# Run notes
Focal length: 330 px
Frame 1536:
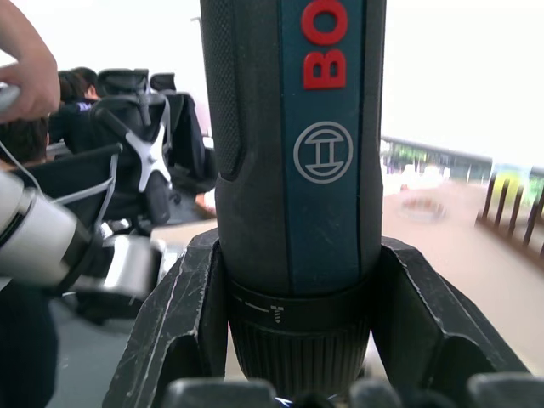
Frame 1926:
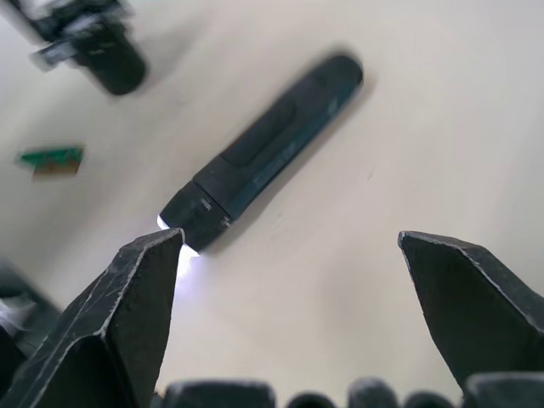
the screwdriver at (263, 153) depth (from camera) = 20 centimetres
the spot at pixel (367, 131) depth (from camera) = 22 centimetres
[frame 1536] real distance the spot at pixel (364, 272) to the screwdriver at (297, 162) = 3 centimetres
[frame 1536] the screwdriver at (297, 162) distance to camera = 6 centimetres
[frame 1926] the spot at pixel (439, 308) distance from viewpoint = 8 centimetres
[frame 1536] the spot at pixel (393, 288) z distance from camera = 7 centimetres
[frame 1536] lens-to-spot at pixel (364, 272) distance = 7 centimetres
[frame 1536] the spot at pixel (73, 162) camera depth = 93 centimetres
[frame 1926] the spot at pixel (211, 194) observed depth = 20 centimetres
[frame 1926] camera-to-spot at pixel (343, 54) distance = 23 centimetres
